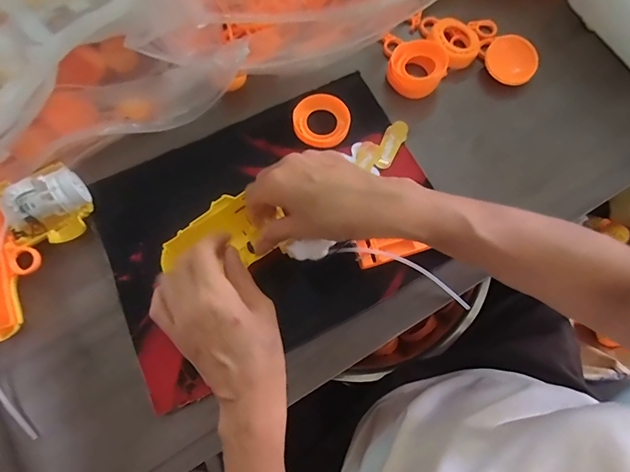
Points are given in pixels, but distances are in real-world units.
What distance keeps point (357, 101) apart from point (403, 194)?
0.194 metres

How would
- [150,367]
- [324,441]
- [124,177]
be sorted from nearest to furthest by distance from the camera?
[150,367], [124,177], [324,441]

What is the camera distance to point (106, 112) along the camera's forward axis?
15.67 inches

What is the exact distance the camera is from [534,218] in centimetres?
29.1

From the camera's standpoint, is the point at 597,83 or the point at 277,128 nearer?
the point at 277,128

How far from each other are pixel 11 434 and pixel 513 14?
68.4 centimetres

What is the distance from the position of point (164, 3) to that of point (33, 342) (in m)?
0.320

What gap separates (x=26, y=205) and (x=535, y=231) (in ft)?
1.365

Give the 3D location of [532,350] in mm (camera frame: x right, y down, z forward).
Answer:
(251, 132, 462)

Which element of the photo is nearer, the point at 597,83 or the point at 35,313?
the point at 35,313

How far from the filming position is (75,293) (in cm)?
36.8

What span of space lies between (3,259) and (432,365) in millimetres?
456

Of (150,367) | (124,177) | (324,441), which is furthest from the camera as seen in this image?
(324,441)

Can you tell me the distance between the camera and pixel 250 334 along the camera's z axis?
0.275 m

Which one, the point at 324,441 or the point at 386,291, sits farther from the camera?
the point at 324,441

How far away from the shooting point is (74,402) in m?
0.348

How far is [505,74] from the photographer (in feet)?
1.418

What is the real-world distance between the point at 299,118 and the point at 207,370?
0.260 metres

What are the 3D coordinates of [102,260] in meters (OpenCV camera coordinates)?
(-0.198, 0.023, 0.374)

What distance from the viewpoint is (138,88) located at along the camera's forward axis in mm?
387

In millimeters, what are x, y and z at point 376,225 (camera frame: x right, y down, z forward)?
(41, -7, 270)

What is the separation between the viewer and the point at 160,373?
34.5 cm

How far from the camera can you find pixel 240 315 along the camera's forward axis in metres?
0.276
